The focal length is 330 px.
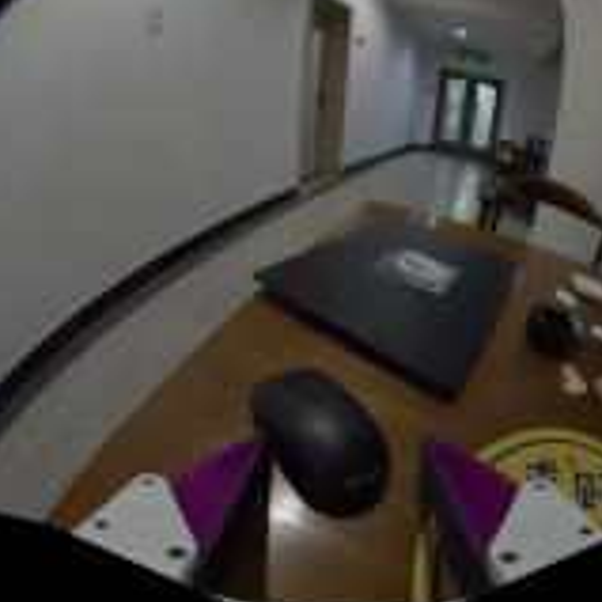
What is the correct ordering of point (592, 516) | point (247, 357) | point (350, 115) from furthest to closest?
1. point (350, 115)
2. point (247, 357)
3. point (592, 516)

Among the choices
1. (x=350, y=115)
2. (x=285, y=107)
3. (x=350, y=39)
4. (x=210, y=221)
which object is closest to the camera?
(x=210, y=221)

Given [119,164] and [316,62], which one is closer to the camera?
[119,164]

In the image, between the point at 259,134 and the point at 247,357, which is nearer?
the point at 247,357

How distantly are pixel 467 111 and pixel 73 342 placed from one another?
7071 millimetres

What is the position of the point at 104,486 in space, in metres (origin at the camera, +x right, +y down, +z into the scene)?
(-0.141, 0.121, 0.168)

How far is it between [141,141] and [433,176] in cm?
403.1

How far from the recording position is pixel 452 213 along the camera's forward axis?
2.884m

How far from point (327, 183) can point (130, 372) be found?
9.632 ft

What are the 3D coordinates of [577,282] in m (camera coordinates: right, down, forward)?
(0.406, -0.036, 0.365)

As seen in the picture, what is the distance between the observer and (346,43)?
259.9 centimetres

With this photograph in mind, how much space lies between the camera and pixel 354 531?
6.04 inches

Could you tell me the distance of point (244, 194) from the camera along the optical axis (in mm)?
2396

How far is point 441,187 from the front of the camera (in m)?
3.750

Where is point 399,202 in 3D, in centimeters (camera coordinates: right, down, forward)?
(94.2, -98.3, 306.6)

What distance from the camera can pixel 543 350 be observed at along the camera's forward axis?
266 millimetres

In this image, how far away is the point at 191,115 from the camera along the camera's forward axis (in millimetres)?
1638

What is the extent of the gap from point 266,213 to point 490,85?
5.609 m

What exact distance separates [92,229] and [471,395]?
5.619ft

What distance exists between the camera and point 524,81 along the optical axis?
418.8 cm

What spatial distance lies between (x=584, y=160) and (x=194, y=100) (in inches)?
81.31

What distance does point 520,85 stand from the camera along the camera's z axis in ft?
14.057

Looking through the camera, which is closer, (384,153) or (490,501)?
(490,501)
